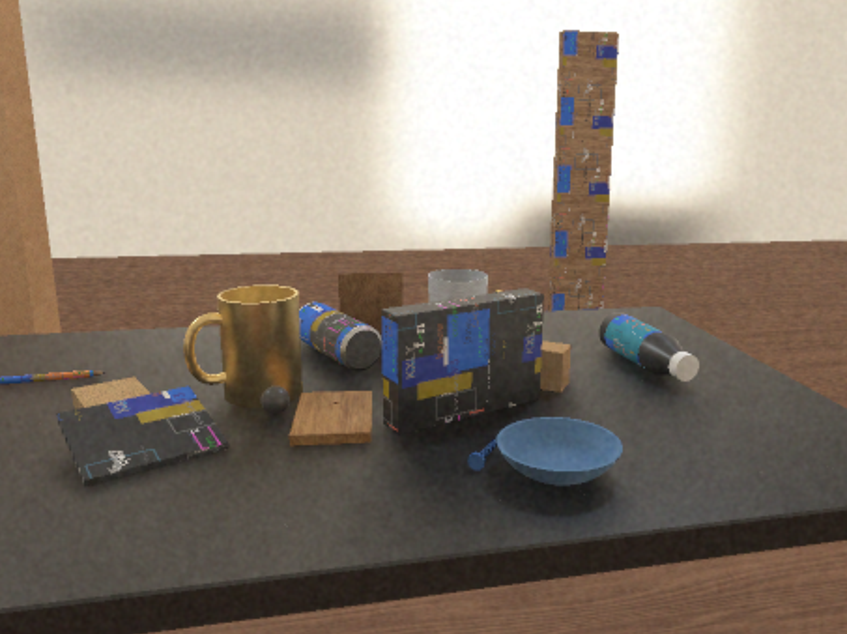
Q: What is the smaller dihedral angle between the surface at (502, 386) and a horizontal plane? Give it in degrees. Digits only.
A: 90
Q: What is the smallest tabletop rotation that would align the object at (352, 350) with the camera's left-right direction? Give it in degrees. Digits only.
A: 57
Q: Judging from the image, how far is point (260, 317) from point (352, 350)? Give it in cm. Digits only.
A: 14
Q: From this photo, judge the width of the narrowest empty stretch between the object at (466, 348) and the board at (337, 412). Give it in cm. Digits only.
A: 1
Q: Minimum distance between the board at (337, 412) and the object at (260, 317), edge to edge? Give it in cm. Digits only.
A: 1
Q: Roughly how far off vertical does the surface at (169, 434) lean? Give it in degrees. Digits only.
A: 77
